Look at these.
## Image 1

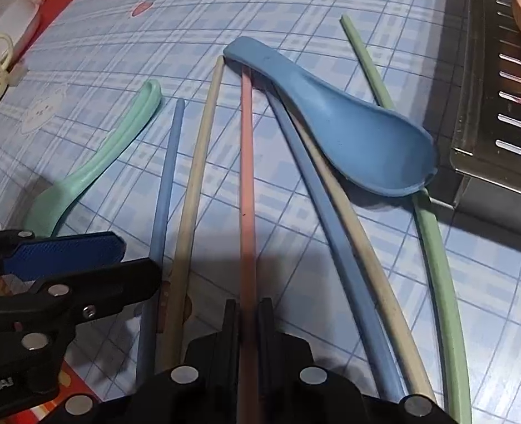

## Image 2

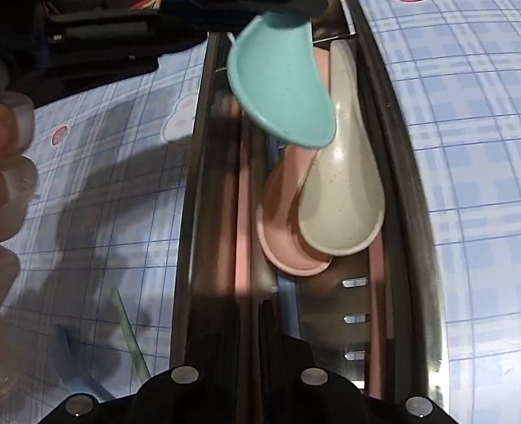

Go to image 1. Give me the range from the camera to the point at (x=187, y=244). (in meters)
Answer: 0.15 metres
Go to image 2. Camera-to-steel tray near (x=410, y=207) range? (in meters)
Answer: 0.11 metres
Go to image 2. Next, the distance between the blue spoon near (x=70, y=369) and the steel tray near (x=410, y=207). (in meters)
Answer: 0.21 metres
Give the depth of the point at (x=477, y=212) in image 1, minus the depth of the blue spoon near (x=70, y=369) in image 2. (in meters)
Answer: -0.06 metres
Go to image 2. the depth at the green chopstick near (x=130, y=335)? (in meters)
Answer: 0.17 metres
